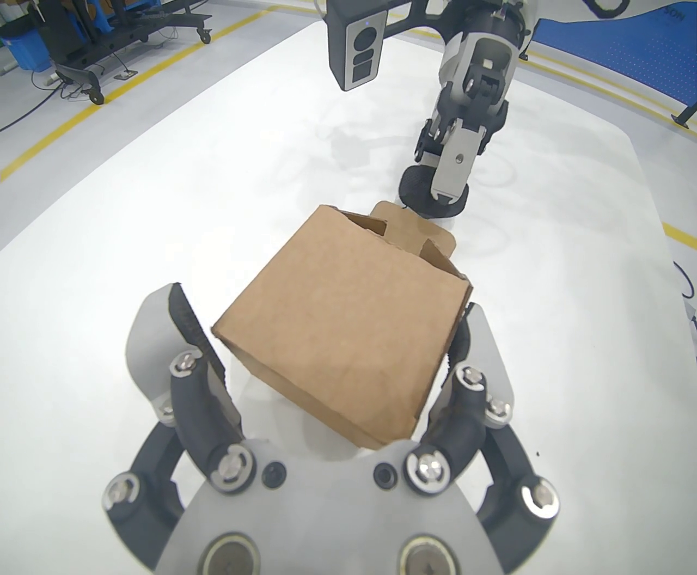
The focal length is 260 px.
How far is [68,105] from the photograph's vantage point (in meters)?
1.37

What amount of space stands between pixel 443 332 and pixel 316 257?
0.204 ft

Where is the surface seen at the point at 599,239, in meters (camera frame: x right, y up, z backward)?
(0.284, 0.056, -0.260)

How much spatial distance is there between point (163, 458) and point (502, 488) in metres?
0.10

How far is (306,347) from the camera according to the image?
9.7 cm

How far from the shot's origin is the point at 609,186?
30.8 cm

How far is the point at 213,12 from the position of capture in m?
2.19

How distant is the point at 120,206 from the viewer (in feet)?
0.72

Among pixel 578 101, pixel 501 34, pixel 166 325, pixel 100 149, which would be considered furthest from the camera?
pixel 578 101

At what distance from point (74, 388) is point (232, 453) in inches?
6.40

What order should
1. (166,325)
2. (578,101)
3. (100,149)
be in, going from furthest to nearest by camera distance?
(578,101)
(100,149)
(166,325)

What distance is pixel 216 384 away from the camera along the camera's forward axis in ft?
0.28

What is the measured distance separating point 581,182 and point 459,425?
15.77 inches

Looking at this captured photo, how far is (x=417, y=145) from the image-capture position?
0.23m

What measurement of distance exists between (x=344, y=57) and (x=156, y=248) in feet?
0.67

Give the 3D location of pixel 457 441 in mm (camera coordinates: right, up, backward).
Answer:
(33, -39, -67)

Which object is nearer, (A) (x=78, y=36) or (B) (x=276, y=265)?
(B) (x=276, y=265)

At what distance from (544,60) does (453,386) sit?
3.32 m

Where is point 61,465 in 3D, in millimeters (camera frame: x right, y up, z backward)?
(-152, -97, -129)

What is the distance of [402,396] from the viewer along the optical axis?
0.09 metres

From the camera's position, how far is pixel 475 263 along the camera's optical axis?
0.23 m

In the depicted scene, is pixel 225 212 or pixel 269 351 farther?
pixel 225 212

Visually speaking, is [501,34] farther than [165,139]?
No
